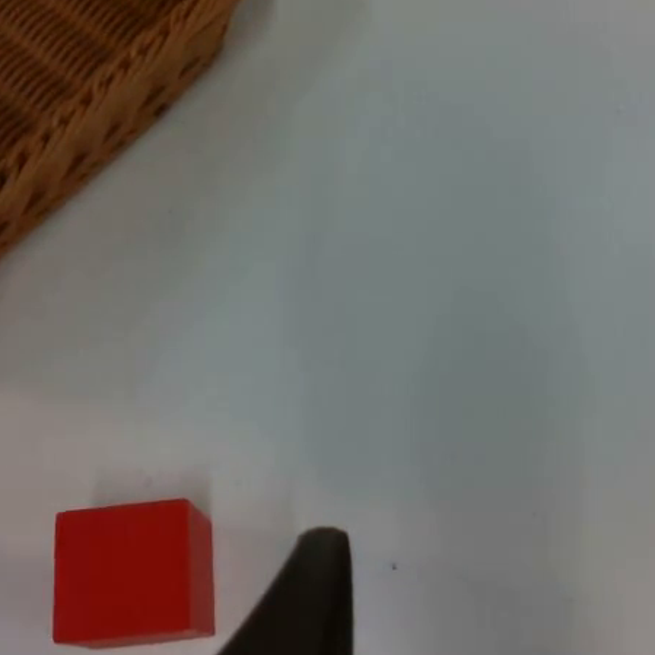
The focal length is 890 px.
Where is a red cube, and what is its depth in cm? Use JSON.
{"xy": [134, 565], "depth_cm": 32.5}
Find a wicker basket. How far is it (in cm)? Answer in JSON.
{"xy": [50, 69], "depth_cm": 45.1}
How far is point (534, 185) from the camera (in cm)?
44.3
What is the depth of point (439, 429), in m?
0.396
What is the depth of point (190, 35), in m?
0.403
